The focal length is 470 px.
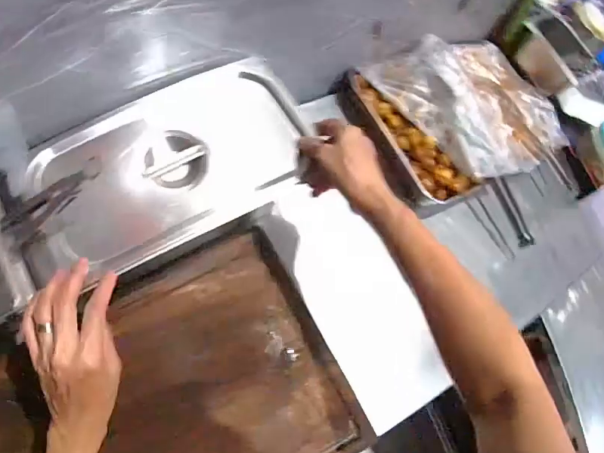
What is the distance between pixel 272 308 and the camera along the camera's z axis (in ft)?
1.788

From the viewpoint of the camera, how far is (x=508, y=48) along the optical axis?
803 millimetres

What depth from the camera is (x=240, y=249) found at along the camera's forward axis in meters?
0.575

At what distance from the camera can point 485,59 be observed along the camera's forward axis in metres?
0.835

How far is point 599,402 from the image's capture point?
2.241ft

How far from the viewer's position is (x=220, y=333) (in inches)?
20.88

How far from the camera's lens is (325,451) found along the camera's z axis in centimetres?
49.1
